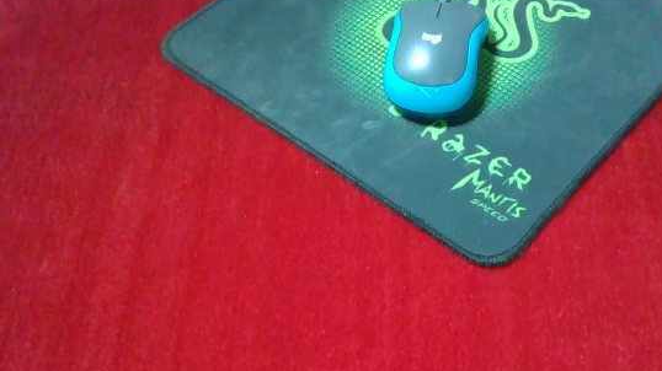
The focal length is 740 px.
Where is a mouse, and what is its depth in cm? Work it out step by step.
Position in the image: (438, 35)
Endpoints: (390, 43), (477, 63)
Size in pixels = sqrt((477 - 390)^2 + (63 - 43)^2) = 89 px
Physical size: about 5.2 cm
Distance from the camera = focal length * physical size / size in pixels = 740 * 5.2 / 89 = 43.2 cm
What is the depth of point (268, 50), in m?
0.477
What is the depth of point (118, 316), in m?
0.386
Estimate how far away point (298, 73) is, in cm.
46.7
